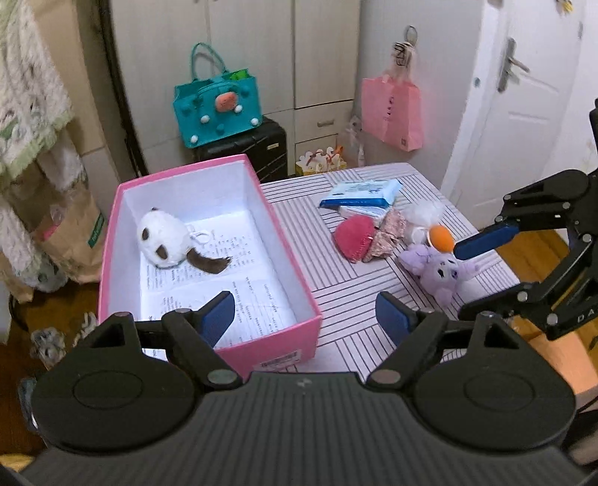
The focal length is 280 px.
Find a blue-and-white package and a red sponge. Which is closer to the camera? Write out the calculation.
Blue-and-white package: pixel (366, 193), depth: about 44.1 cm
Red sponge: pixel (354, 235), depth: about 39.4 cm
Depths: 39.4 < 44.1
Closer to the camera: red sponge
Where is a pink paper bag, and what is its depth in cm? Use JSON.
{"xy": [391, 103], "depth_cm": 101.7}
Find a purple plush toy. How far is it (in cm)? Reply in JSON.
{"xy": [441, 272], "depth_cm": 34.7}
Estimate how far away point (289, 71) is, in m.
1.081
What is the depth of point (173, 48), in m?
0.782
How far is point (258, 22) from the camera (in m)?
0.869
